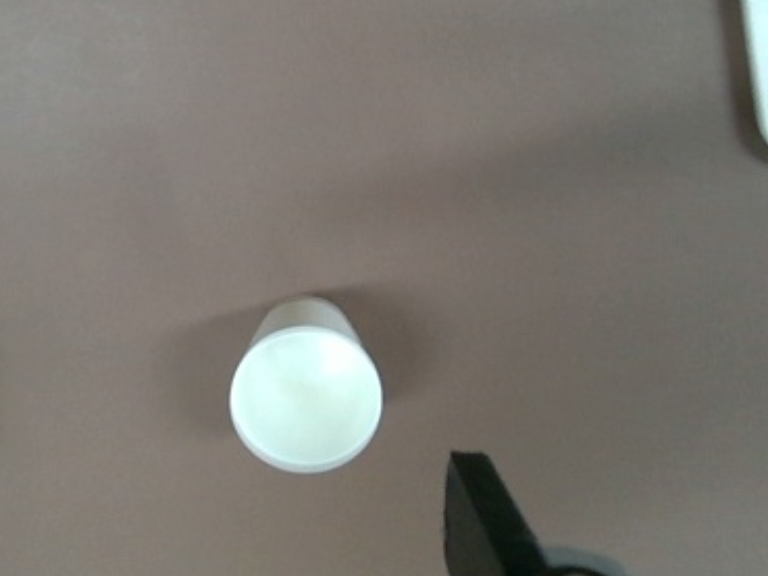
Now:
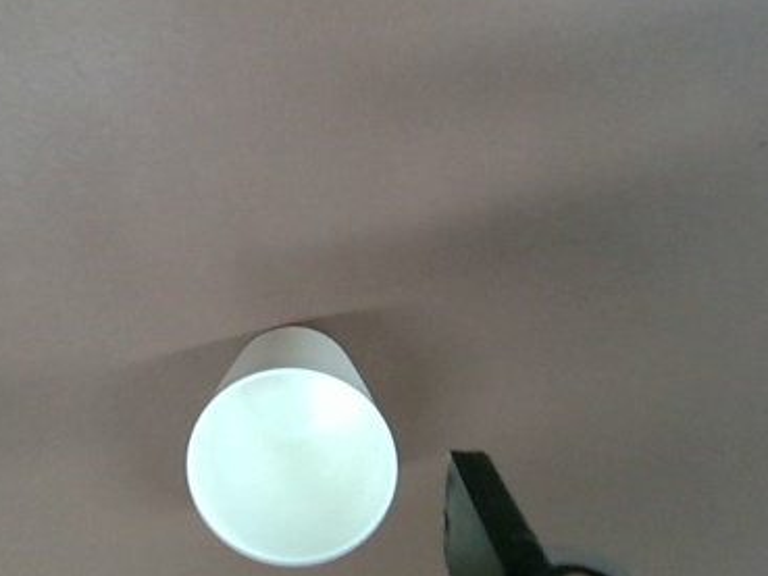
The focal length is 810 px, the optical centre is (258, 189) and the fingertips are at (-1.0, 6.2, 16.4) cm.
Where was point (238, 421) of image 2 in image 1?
[265, 370]
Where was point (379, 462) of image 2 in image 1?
[369, 397]
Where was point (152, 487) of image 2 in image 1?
[202, 424]
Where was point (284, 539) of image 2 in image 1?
[298, 451]
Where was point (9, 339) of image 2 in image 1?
[87, 308]
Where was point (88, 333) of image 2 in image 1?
[149, 303]
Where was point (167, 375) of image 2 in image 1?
[210, 334]
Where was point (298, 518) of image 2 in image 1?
[309, 438]
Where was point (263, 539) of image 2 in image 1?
[283, 451]
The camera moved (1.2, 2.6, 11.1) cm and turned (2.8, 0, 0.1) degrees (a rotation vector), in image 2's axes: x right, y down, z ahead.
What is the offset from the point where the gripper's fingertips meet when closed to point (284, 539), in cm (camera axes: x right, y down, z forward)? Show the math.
In image 1: (298, 451)
Lens distortion: small
Without the rotation = (298, 451) rotated by (-2.8, 0, -0.1) degrees = (299, 495)
Disparity in y = 495 − 539 = -44 px
Pixels from centre = 495 − 189 = 306 px
Depth = (focal length × move down − pixels from centre × move ahead) / disparity = (810 × 2.6 − 306 × 11.1) / (-44) = (2106 − 3396.6) / (-44) = -1290.6 / (-44) = 29.3 cm
Right of the camera = (x − centre x) × depth / focal length = (284 − 258) × 29.3 / 810 = 0.9 cm
Down from the camera = (y − centre y) × depth / focal length = (539 − 189) × 29.3 / 810 = 12.7 cm
Offset = (right, down, depth) − fingertips = (0.9, 12.7, 29.3) − (-1.0, 6.2, 16.4) = (1.9, 6.5, 12.9) cm
Would the fingertips close on that exact spot? no
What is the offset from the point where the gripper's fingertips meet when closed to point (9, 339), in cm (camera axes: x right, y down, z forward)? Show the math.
In image 1: (87, 308)
Lens distortion: small
Without the rotation = (87, 308) rotated by (-2.8, 0, -0.1) degrees = (86, 349)
Disparity in x = 86 − 9 = 77 px
Pixels from centre = 86 − 258 = -172 px
Depth = (focal length × move right − pixels from centre × move ahead) / disparity = (810 × 1.2 − (-172) × 11.1) / 77 = (972 − (-1909.2)) / 77 = 2881.2 / 77 = 37.4 cm
Right of the camera = (x − centre x) × depth / focal length = (9 − 258) × 37.4 / 810 = -11.5 cm
Down from the camera = (y − centre y) × depth / focal length = (339 − 189) × 37.4 / 810 = 6.9 cm
Offset = (right, down, depth) − fingertips = (-11.5, 6.9, 37.4) − (-1.0, 6.2, 16.4) = (-10.5, 0.7, 21.0) cm
Would the fingertips close on that exact spot? no
